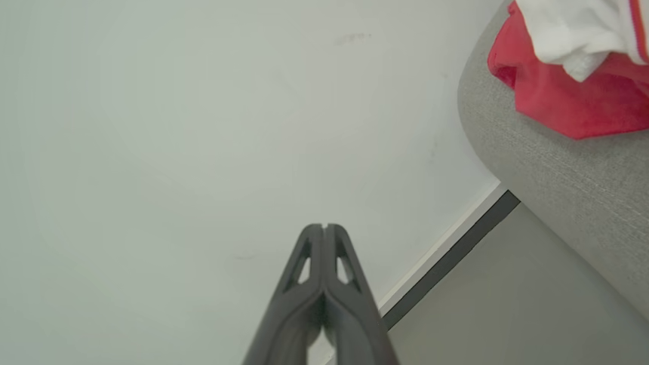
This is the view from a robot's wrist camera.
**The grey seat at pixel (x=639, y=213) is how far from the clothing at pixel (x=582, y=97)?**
71 millimetres

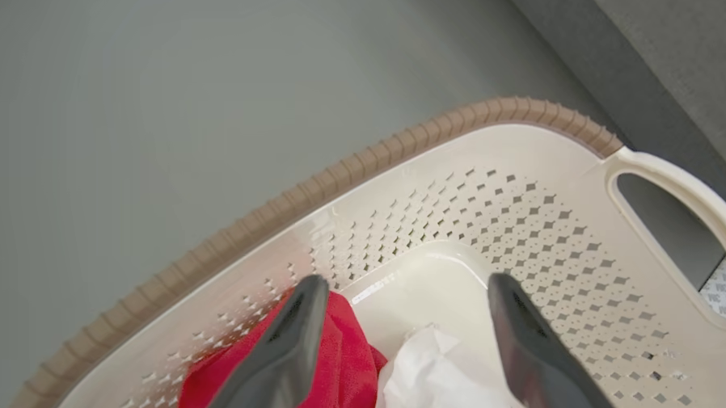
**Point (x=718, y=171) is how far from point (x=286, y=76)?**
348 millimetres

